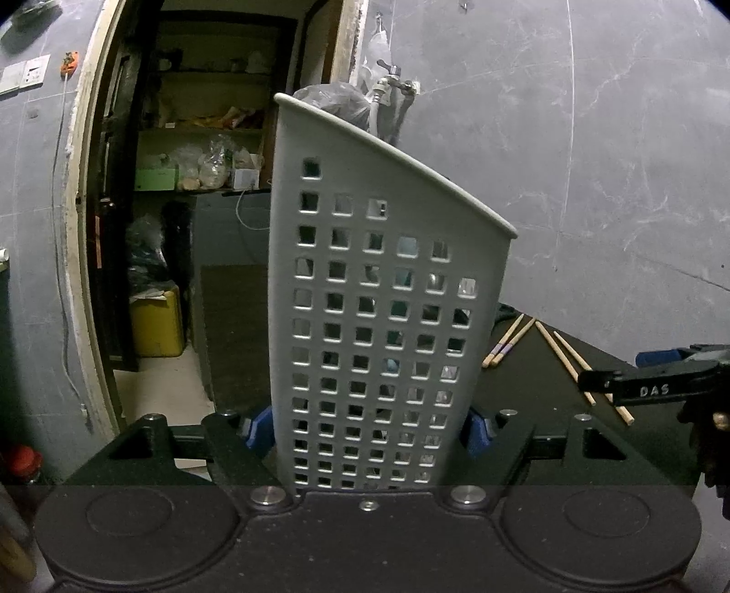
In the comparison between point 463,162 and point 211,321, the closer to the camera is point 211,321.
Measured from the camera, point 196,274 is 115.2 cm away.
Along the camera's viewing axis, point 635,166 is 34.0 cm out.
Looking through the camera, point 355,451 is about 11.2 cm away.
Relative to the camera, point 505,49 sits at a depth of 49.0 cm.
The camera is separated from point 239,185 by 183.6 cm.
